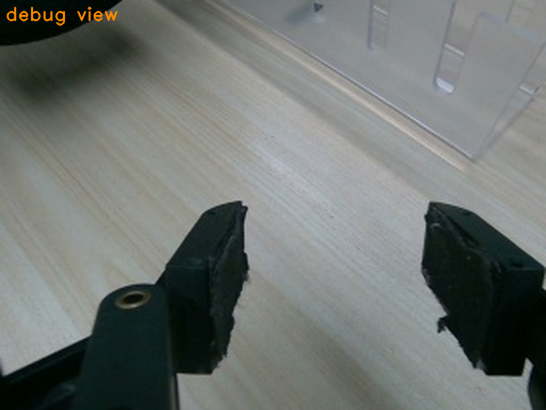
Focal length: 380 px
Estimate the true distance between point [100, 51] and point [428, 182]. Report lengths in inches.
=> 8.4 inches
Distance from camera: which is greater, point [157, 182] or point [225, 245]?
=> point [157, 182]
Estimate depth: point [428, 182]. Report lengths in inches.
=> 7.2 inches
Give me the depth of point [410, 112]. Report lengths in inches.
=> 7.8 inches
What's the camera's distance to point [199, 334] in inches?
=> 2.9 inches
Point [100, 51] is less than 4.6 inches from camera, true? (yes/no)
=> no
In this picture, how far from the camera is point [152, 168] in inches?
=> 7.8 inches
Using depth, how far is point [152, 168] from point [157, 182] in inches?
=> 0.4 inches
